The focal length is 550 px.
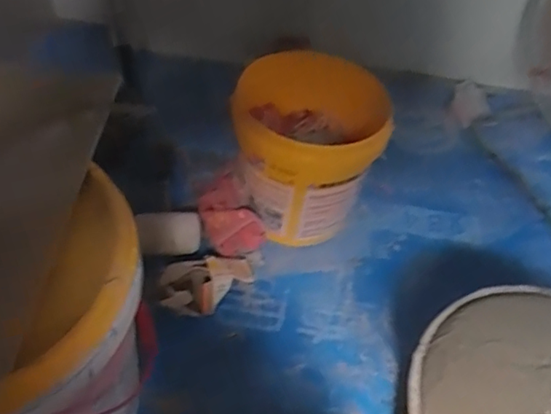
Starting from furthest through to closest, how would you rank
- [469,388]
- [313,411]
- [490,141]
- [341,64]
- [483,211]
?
[490,141] > [483,211] > [341,64] > [313,411] > [469,388]

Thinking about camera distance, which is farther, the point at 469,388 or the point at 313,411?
the point at 313,411

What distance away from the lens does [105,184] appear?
21.33 inches

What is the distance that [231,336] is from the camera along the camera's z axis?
80.8 centimetres

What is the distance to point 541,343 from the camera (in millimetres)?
574

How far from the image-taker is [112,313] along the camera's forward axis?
1.499 ft

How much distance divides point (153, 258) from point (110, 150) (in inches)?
8.39

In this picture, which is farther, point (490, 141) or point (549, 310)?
point (490, 141)

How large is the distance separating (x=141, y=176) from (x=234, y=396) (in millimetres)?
441

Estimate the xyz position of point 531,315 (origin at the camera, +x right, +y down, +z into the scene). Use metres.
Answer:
(0.280, 0.119, 0.598)

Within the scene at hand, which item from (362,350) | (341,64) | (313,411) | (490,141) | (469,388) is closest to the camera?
(469,388)

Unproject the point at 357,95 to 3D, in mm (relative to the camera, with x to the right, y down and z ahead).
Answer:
(151, -206, 1016)

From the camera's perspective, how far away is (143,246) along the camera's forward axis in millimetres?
858

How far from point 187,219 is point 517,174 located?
2.246 feet

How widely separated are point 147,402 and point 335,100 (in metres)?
0.604

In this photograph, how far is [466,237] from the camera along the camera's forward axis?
3.302ft

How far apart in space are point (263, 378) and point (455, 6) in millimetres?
1453

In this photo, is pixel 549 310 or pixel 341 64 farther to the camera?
pixel 341 64

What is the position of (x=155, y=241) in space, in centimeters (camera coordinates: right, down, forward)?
(-18.9, 5.4, 86.1)

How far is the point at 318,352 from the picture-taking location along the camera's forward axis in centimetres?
82.3

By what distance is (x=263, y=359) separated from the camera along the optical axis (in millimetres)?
794

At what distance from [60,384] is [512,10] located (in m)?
1.712

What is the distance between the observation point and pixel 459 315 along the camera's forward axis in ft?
1.914
